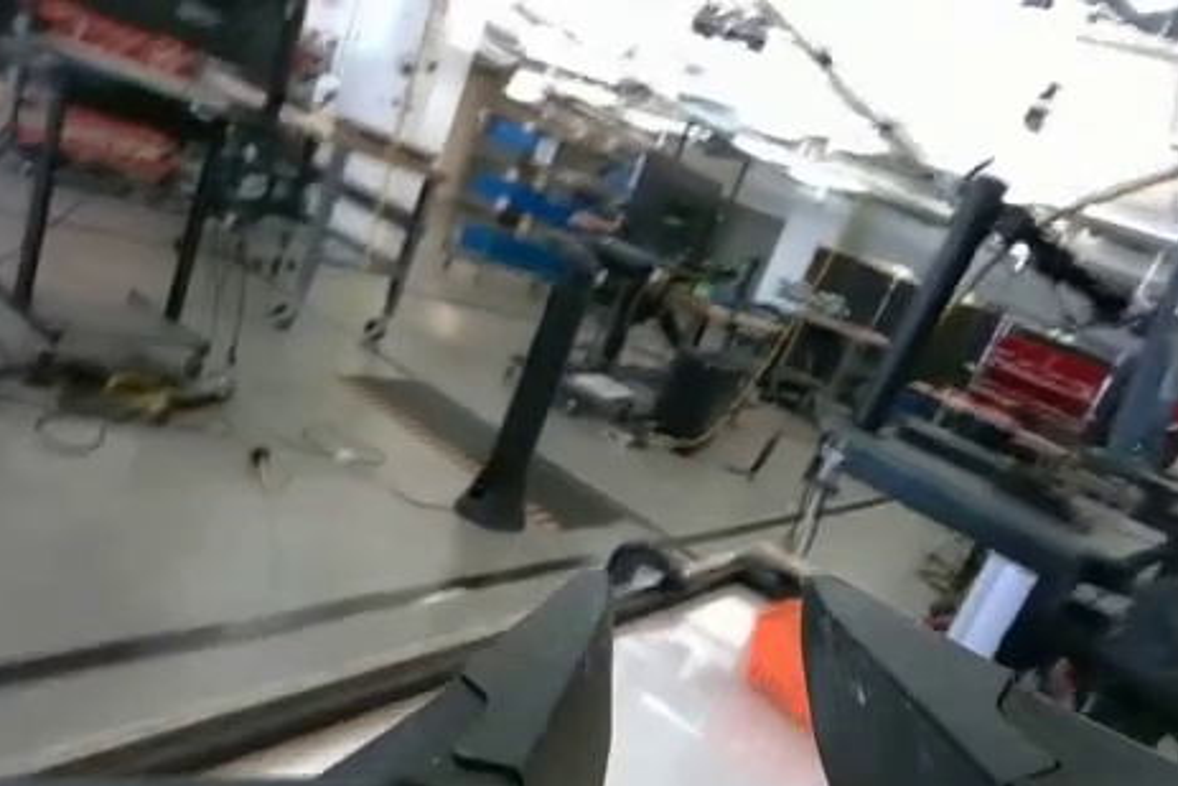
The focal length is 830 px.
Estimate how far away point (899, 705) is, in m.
0.075
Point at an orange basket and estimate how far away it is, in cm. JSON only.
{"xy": [777, 634], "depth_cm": 64.6}
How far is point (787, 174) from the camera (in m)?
5.328
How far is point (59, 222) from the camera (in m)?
4.097
